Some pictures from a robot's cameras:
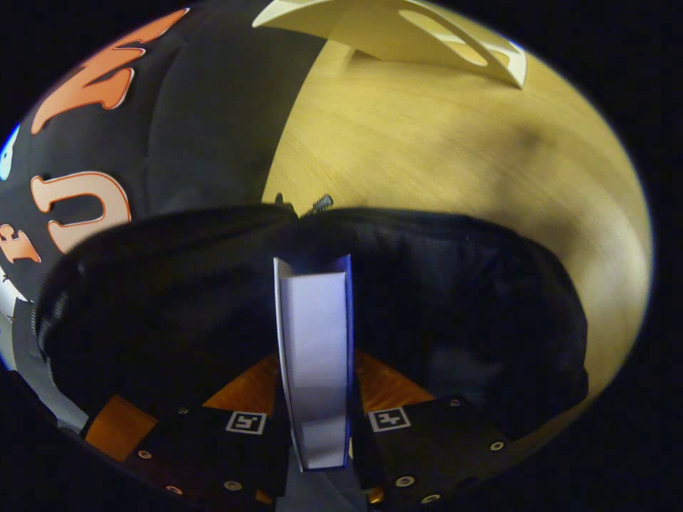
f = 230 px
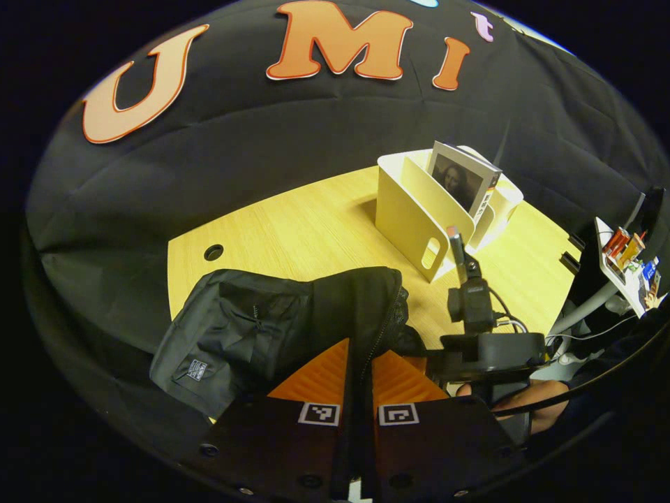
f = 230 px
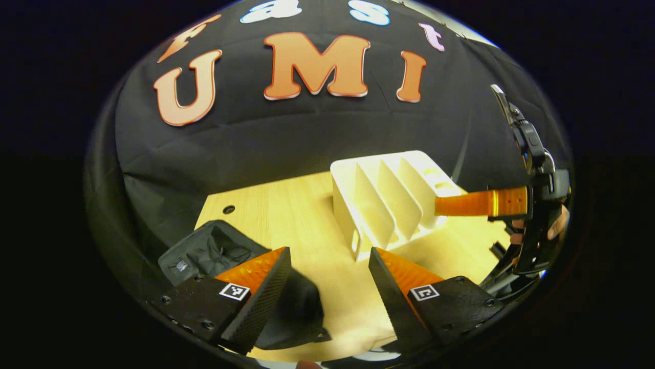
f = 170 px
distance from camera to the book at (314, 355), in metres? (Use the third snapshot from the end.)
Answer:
0.090
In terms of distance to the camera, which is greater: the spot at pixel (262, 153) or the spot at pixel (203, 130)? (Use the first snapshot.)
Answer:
spot at pixel (262, 153)
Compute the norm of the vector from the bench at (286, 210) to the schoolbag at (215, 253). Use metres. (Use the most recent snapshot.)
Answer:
0.296
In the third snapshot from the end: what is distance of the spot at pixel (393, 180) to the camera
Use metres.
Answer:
0.253
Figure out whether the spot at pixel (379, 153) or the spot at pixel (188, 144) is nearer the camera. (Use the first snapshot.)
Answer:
spot at pixel (379, 153)
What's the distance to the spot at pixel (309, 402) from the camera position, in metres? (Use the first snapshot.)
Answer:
0.086
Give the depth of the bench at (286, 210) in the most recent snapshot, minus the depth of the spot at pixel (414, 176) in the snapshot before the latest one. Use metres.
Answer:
0.108
